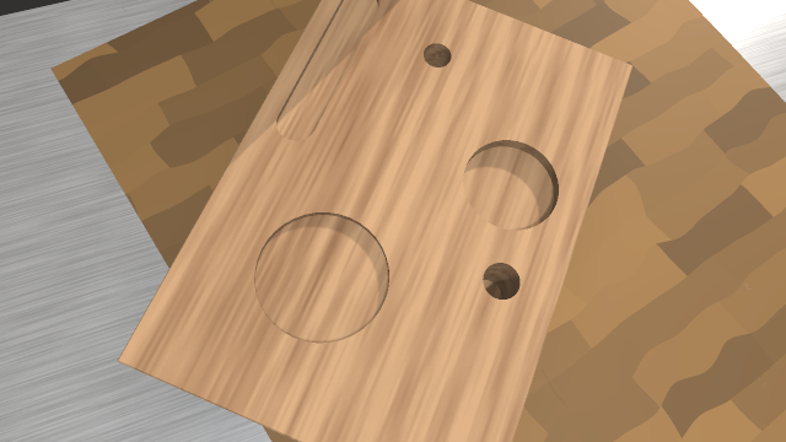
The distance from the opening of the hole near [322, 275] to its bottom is 0.3 centimeters.
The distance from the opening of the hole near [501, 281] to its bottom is 2.8 centimeters.
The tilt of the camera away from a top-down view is 20 degrees.
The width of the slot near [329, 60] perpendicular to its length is 1.6 centimeters.
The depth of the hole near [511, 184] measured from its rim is 0.6 centimeters.
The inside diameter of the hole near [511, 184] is 3.9 centimeters.
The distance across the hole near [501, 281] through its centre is 1.4 centimeters.
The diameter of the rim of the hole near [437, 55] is 1.2 centimeters.
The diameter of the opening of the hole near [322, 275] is 4.9 centimeters.
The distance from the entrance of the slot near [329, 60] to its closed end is 0.3 centimeters.
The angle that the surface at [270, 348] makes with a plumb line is 90 degrees.
